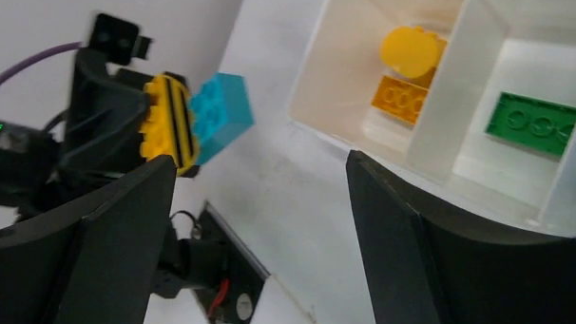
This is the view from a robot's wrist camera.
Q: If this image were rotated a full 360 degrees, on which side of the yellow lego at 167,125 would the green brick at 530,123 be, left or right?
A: Right.
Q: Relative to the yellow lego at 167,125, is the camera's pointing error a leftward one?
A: No.
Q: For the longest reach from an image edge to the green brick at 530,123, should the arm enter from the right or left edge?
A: Left.
